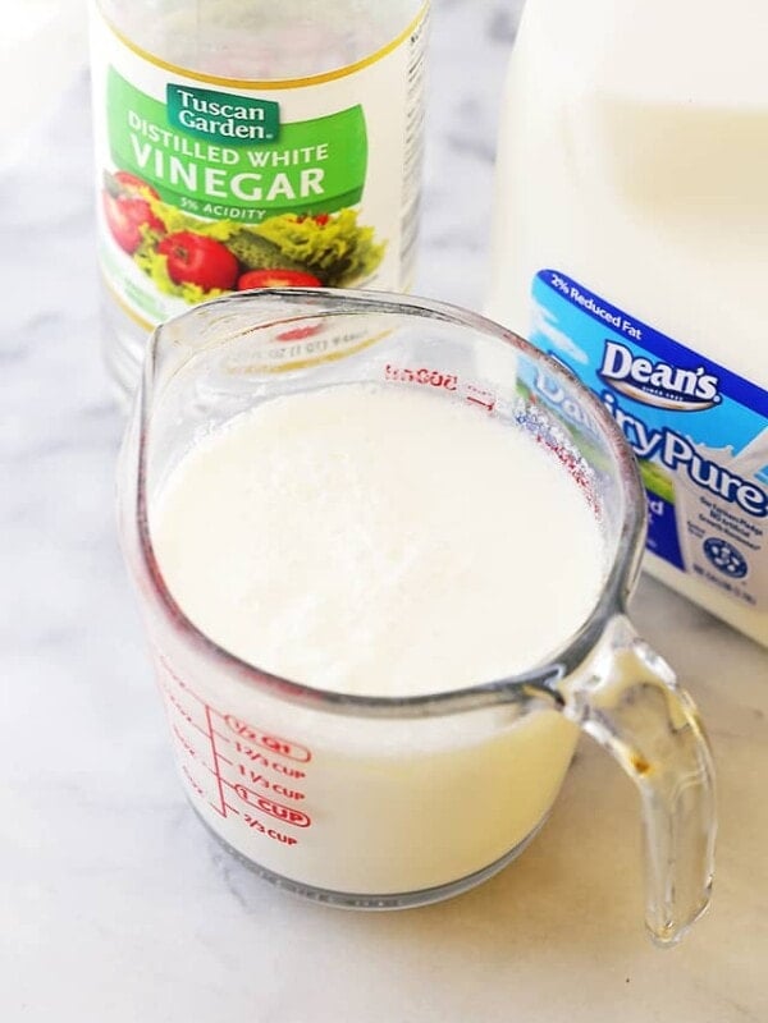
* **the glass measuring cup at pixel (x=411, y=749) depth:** 59.0 cm
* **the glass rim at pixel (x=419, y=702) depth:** 56.9 cm
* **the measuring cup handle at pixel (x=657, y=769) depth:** 57.7 cm
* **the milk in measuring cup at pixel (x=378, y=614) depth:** 62.2 cm
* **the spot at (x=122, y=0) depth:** 70.9 cm
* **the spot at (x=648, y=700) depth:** 57.0 cm
